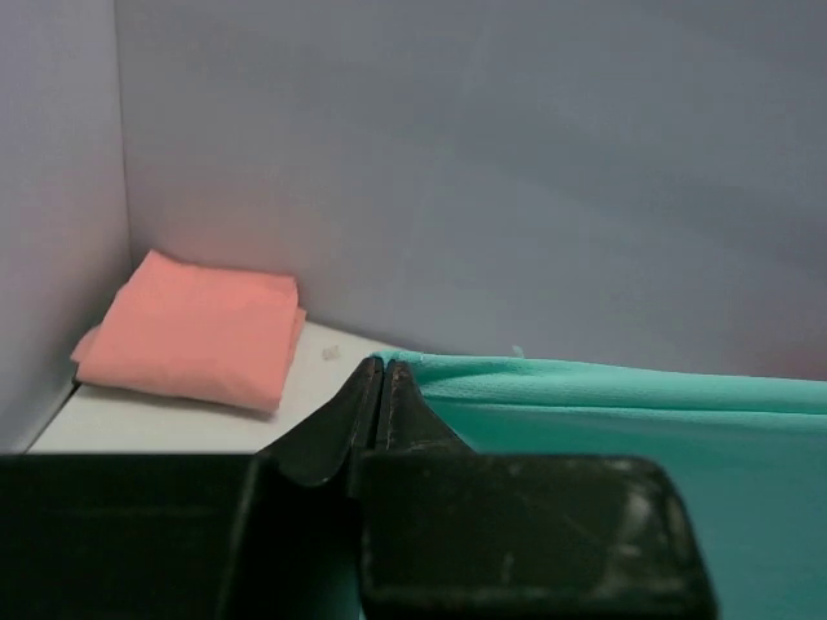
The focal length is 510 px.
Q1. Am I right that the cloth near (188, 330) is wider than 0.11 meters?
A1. Yes.

